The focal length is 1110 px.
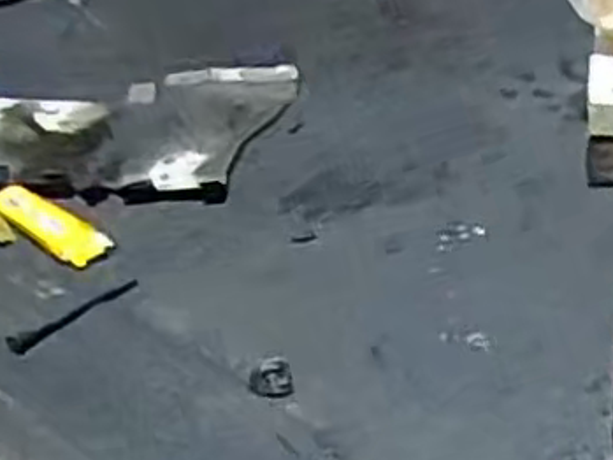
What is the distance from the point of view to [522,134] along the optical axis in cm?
90.5

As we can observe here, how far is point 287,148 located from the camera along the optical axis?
0.950 meters

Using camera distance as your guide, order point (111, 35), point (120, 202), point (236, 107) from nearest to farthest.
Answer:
1. point (120, 202)
2. point (236, 107)
3. point (111, 35)

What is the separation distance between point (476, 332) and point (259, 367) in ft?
0.480

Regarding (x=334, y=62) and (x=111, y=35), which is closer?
(x=334, y=62)

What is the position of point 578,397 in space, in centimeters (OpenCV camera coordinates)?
(17.1, 10.6, 68.4)

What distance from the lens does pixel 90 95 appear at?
1040 mm

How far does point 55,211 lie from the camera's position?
90.9cm

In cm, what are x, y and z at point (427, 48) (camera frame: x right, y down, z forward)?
(11.1, -16.8, 101.3)

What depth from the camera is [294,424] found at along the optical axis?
2.307 feet

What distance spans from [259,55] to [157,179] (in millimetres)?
212

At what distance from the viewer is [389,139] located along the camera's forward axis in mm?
920

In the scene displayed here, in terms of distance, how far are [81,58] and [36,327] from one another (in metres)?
0.461

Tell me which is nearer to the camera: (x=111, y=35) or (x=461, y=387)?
(x=461, y=387)

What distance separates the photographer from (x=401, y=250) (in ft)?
2.696

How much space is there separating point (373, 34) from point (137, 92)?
0.227 metres

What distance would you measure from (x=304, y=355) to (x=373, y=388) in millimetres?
56

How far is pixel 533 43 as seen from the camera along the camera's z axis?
98.4 cm

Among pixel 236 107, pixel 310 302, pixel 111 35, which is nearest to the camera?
pixel 310 302

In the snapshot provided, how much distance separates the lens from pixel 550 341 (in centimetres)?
72.4

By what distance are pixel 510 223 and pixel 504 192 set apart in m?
0.035

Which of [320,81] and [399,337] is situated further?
[320,81]

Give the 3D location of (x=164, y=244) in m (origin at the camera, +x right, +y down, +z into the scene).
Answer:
(-0.106, 0.011, 0.866)
